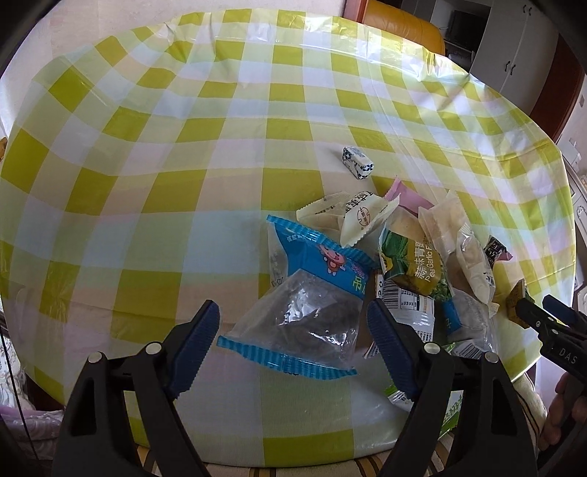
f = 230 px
the green checked tablecloth @ (183, 165) camera range: 212 mm
lens-to-green pea packet @ (414, 264) distance: 130 mm
pixel (309, 100) vs pixel (113, 206) nearer: Pixel (113, 206)
depth at the small blue-and-white candy @ (357, 161): 212 mm
pixel (381, 418) depth estimate: 111 mm
more distant: pixel (451, 292) or pixel (368, 184): Pixel (368, 184)
depth reading for pixel (360, 90): 337 mm
the small blue-and-white candy @ (357, 161) ↔ the green pea packet @ (414, 264) distance: 128 mm
